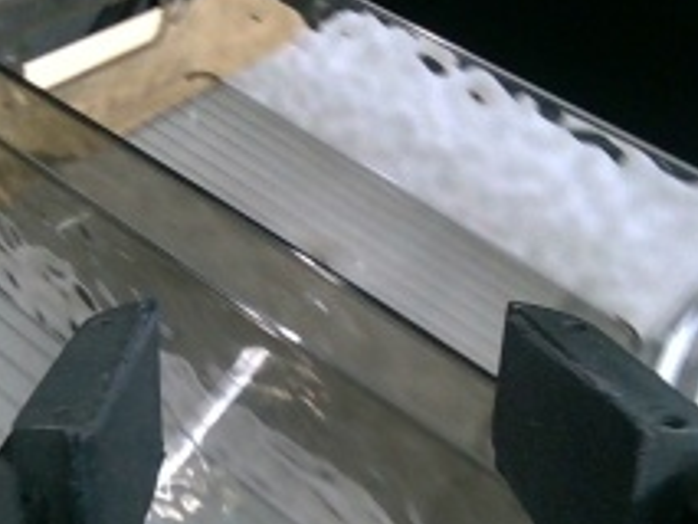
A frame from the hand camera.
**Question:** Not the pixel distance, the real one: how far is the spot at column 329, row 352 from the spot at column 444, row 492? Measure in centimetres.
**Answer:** 4.9 cm

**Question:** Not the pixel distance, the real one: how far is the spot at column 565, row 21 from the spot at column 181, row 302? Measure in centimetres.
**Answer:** 67.5 cm

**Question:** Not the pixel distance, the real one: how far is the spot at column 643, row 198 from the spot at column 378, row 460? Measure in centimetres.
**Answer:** 17.6 cm

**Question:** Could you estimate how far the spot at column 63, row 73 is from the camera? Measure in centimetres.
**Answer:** 29.6 cm

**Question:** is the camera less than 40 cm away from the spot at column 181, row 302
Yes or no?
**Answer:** yes

